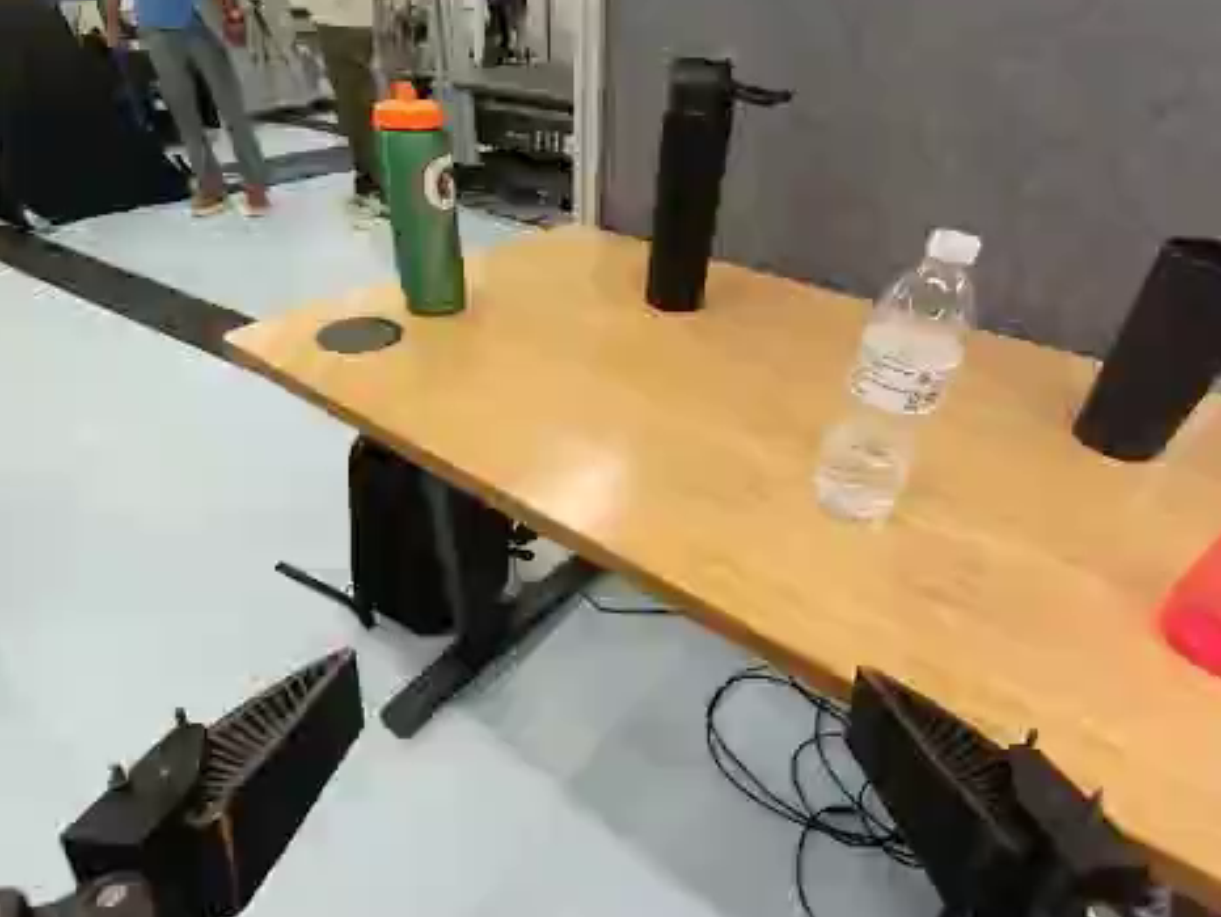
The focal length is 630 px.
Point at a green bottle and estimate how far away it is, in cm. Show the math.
Location: (423, 210)
Endpoints: (388, 204), (455, 192)
Size in the image = √((455 - 388)² + (204 - 192)²) = 68 px
Real size ≈ 6.9 cm
Distance from the camera = focal length · real size / size in the image = 630 · 6.9 / 68 = 63.9 cm
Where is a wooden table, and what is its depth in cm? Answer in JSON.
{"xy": [606, 420], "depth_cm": 55.9}
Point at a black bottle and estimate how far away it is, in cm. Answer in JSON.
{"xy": [693, 187], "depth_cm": 66.0}
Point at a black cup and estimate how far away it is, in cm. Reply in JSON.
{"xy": [1180, 349], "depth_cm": 46.2}
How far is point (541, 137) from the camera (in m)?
3.057
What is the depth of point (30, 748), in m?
1.019
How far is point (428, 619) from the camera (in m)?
1.191
